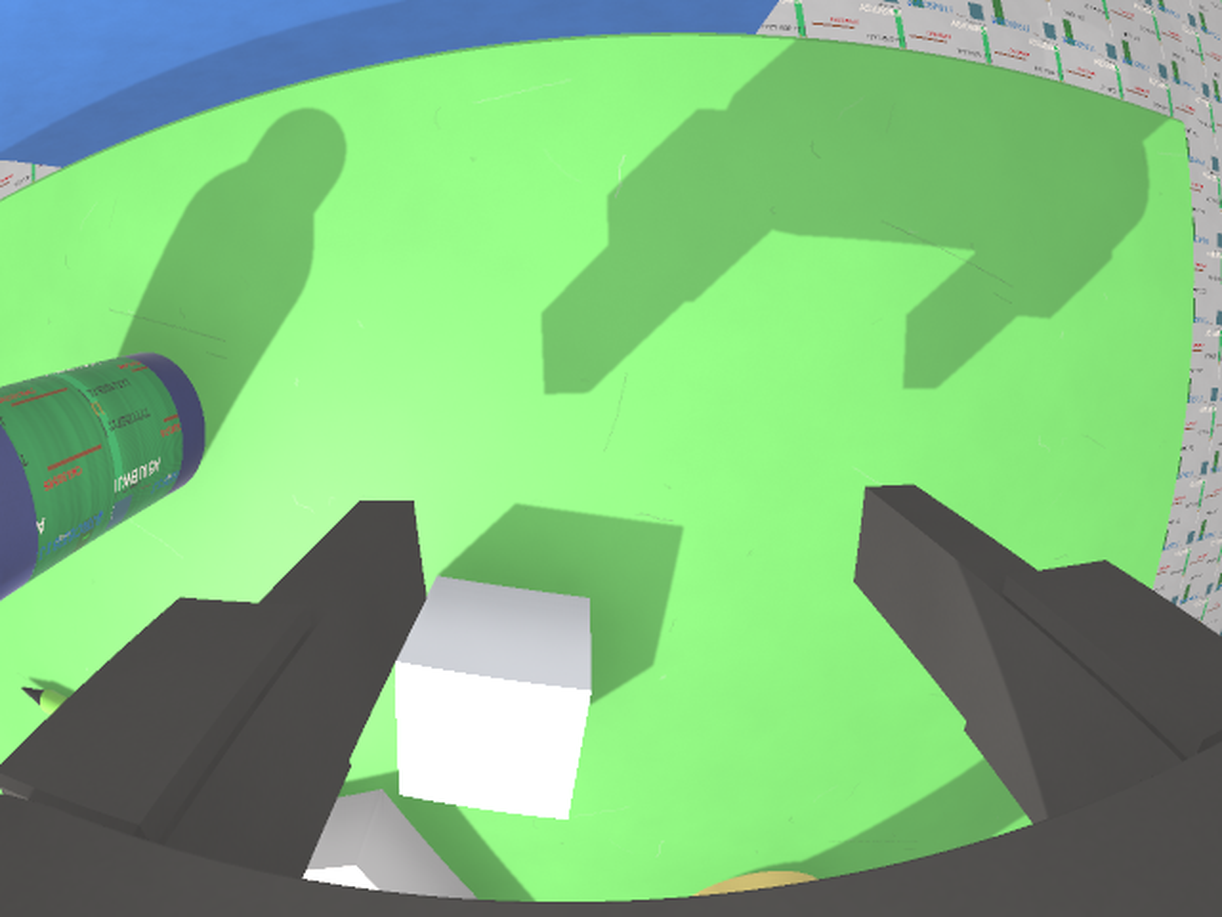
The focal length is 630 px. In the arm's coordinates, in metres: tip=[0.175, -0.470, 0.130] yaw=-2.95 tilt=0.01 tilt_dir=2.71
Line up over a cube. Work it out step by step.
Cube: pixel (493, 698)
Going straight down, the gripper lands at: (627, 461)
Offset right in the image ≈ -0.039 m
Offset up in the image ≈ -0.050 m
Image right, in the arm's axes = (cos(yaw), sin(yaw)) = (cos(-2.95), sin(-2.95)) = (-0.982, -0.190)
Image up, in the arm's axes = (-sin(yaw), cos(yaw)) = (0.190, -0.982)
Move = offset right × image right + offset up × image up = -0.039 × (-0.982, -0.190) + (-0.050) × (0.190, -0.982) = (0.029, 0.057) m
Goal = tip + move = (0.175, -0.470) + (0.029, 0.057) = (0.204, -0.413) m
Length of the move = √(0.029² + 0.057²) = 0.064 m
Lined up to begin with (within 0.02 m)? 0.064 ≥ 0.02, so no
